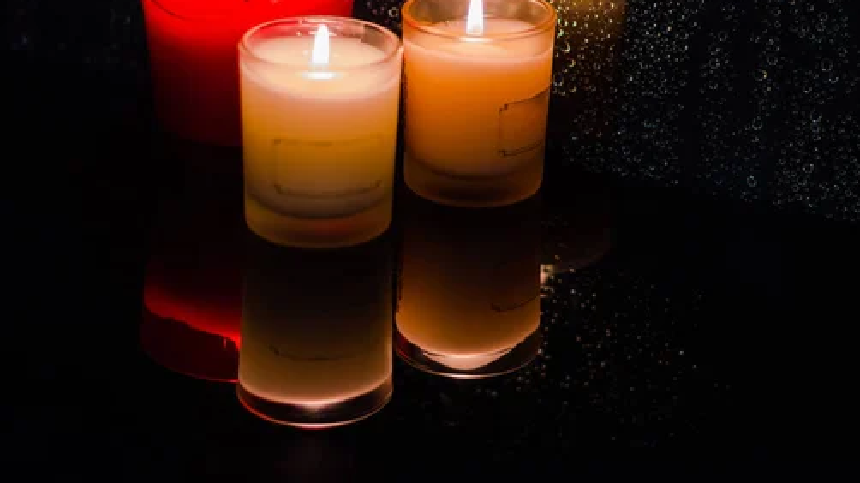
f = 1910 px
The range from the camera to the orange candle in glass at x=477, y=95 is 62.6 cm.
Along its longest axis, the glass candle jar at x=319, y=129 measures 7.2 cm.
Measured point to point, the orange candle in glass at x=477, y=95 and the glass candle jar at x=319, y=129 are 6.0 cm apart.
The breadth of the glass candle jar at x=319, y=129 is about 4.8 cm.
